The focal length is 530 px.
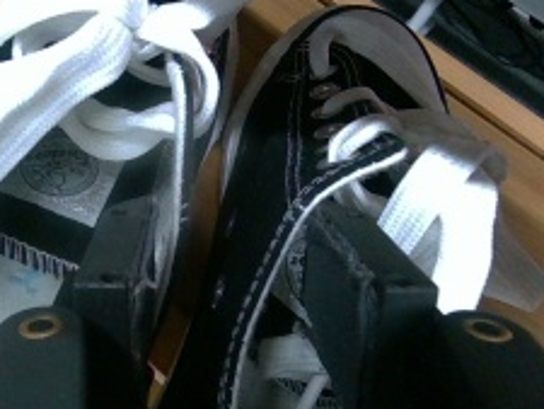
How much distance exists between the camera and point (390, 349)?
7.9 cm

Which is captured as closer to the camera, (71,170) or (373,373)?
(373,373)

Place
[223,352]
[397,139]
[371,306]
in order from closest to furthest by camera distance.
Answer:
[371,306] < [223,352] < [397,139]

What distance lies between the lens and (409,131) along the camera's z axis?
0.140 metres

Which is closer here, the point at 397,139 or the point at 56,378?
the point at 56,378

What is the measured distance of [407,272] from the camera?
8.1 cm

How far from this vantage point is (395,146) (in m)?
0.122

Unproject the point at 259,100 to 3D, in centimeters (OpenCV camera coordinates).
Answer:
(-0.5, -3.8, 19.6)

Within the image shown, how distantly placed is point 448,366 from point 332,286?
24 mm

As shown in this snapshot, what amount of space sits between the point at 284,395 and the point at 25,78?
103mm

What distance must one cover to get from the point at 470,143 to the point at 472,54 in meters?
1.765

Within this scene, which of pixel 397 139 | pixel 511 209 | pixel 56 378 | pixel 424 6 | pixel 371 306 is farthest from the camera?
pixel 424 6

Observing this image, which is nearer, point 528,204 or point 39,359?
point 39,359

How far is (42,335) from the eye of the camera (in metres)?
0.064

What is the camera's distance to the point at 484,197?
0.415 feet

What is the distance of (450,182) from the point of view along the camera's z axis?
0.128 meters

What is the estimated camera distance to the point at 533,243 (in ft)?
0.813

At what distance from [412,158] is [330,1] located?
172 millimetres

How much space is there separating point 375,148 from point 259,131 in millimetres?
70

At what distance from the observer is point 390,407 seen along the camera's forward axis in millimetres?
81

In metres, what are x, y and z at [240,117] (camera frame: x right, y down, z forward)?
(-0.012, -0.032, 0.196)

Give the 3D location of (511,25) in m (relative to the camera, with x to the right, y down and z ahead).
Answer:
(0.763, -0.583, 1.887)
